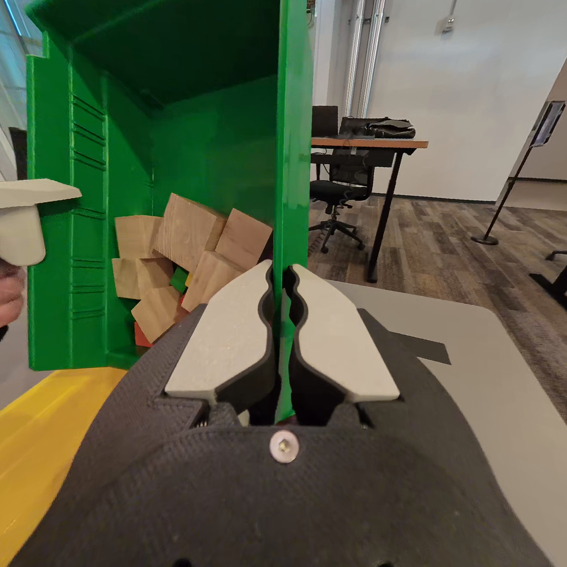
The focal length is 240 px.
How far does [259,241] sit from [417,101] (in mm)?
4524

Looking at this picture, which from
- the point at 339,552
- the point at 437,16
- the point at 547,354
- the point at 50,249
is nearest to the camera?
the point at 339,552

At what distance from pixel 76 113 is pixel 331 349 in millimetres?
282

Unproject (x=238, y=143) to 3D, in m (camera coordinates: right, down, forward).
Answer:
(-0.041, -0.126, 0.216)

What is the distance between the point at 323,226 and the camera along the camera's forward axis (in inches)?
97.77

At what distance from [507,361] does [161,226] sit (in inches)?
21.08

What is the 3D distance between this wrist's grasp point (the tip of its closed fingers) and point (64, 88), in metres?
0.240

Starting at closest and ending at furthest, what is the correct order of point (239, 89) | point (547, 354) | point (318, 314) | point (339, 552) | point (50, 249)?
point (339, 552) → point (318, 314) → point (50, 249) → point (239, 89) → point (547, 354)

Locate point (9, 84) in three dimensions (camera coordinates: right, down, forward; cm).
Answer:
(-420.9, -306.2, 365.1)

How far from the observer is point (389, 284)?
184.6cm

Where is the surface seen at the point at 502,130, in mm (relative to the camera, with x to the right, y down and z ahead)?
(3016, -2110, 3272)

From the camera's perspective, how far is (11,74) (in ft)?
12.070

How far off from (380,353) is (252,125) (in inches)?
8.61

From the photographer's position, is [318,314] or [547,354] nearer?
[318,314]

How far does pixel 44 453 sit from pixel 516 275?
2.787m

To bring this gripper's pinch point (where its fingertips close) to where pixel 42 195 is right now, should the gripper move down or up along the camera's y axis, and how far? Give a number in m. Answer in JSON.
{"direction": "up", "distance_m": 0.055}

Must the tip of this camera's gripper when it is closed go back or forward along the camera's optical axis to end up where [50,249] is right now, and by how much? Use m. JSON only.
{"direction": "forward", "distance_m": 0.049}

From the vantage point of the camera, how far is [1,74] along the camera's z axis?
11.634 feet

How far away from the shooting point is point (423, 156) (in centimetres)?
368.9

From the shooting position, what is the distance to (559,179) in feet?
16.288

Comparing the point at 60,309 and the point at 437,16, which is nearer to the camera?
the point at 60,309

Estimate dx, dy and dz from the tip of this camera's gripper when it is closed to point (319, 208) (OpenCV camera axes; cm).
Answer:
(53.4, -109.2, 337.2)

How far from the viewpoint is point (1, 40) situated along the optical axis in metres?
3.545

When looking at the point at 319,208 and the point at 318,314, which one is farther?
the point at 319,208

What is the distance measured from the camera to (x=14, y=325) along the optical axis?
44.7 centimetres

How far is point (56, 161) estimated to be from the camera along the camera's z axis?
7.56 inches

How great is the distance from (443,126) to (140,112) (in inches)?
178.64
